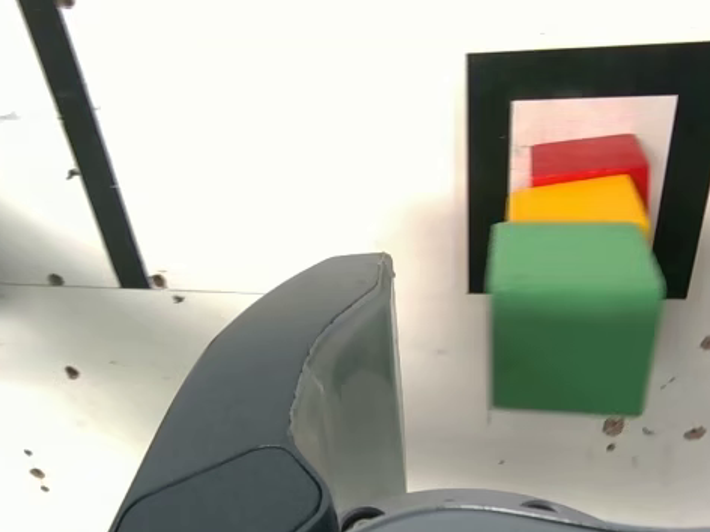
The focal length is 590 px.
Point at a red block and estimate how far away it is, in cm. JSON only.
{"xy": [567, 161], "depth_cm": 21.6}
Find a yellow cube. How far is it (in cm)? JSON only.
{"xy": [602, 199], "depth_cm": 18.8}
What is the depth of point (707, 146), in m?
0.227
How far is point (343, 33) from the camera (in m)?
0.231
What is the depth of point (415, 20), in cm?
22.4
